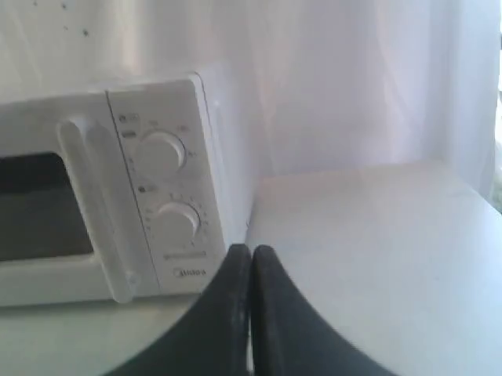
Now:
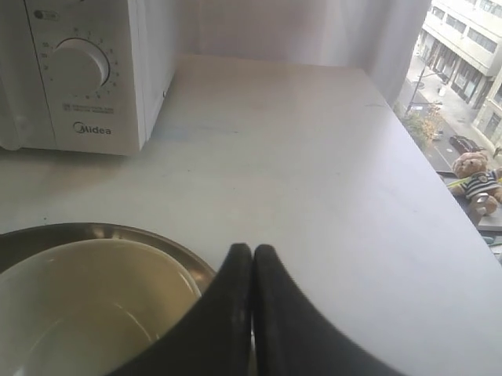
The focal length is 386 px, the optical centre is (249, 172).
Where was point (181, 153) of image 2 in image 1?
hidden
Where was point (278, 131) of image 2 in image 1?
[363, 241]
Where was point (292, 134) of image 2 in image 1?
[377, 241]
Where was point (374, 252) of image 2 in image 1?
out of view
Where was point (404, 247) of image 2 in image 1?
out of view
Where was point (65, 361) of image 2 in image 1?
out of view
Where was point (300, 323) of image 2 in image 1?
on the gripper
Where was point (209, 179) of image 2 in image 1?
hidden
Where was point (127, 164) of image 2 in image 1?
hidden
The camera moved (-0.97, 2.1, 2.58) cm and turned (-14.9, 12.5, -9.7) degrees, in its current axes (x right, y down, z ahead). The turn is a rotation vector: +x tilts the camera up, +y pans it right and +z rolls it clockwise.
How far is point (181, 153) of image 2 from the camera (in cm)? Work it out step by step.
In image 1: hidden, so can't triangulate
Depth ≈ 43.4 cm
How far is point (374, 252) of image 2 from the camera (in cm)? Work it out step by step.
In image 1: out of view, so can't triangulate
Depth ≈ 33.6 cm
